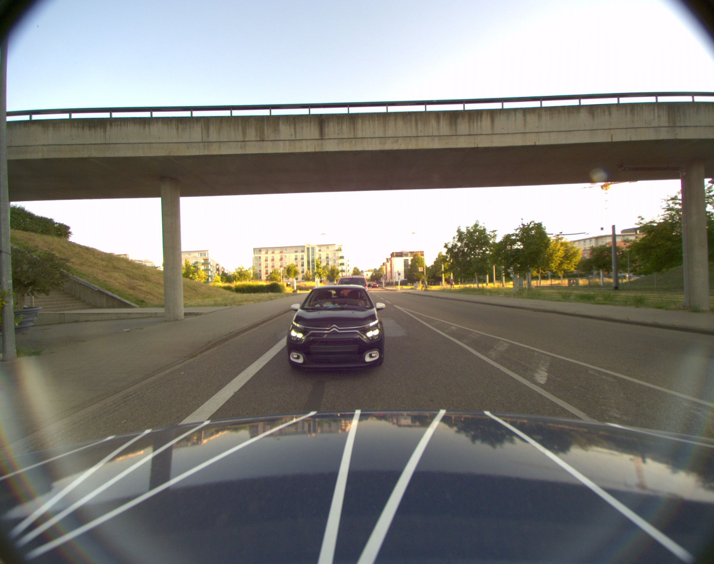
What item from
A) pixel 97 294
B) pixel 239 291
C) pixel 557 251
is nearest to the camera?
pixel 97 294

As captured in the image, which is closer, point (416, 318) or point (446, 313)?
point (416, 318)

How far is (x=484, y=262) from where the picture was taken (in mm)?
24818

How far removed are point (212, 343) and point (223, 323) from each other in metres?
3.28

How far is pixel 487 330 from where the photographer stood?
8059 millimetres

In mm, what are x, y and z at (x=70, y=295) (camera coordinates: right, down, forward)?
(-16456, 600, 14358)

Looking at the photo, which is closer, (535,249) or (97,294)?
(97,294)

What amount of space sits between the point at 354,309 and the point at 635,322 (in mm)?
10362

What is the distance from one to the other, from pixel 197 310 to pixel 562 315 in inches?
709

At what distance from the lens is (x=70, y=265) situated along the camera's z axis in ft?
30.5

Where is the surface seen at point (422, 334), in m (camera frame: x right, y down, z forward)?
(1.96, 1.52, 7.67)

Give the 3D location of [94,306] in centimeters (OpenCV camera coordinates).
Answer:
(-1512, 127, 1437)

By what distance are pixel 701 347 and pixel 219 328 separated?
514 inches

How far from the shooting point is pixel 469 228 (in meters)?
27.5

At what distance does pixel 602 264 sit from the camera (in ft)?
93.6

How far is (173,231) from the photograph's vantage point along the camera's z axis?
382 inches

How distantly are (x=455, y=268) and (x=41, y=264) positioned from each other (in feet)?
104

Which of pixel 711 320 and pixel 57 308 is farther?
pixel 57 308

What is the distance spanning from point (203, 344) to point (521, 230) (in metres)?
22.4

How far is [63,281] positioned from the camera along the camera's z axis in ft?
30.0

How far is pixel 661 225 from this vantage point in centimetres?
2146

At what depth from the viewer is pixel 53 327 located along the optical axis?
35.6 feet

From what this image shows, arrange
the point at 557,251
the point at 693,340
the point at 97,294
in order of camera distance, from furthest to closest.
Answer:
the point at 557,251
the point at 97,294
the point at 693,340
